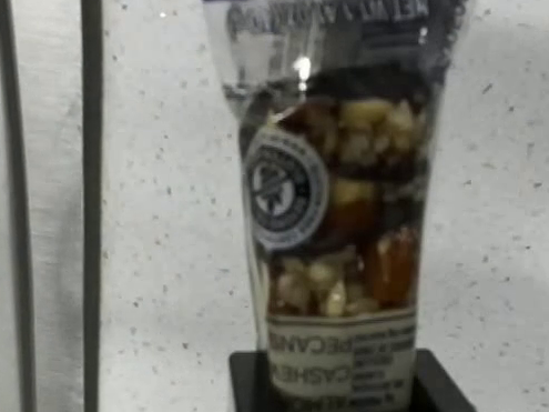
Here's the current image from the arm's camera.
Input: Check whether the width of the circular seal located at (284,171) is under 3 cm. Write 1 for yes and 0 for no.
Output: 1
